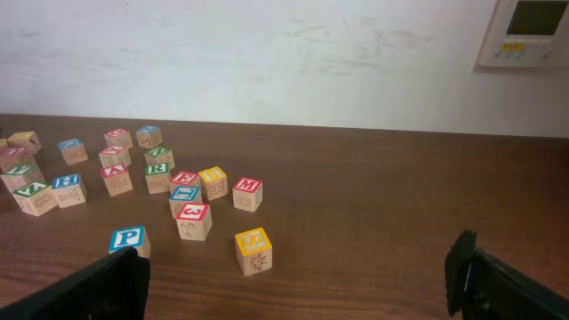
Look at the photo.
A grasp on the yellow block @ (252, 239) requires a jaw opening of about 2.9 cm.
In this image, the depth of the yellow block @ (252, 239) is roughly 29.5 cm.
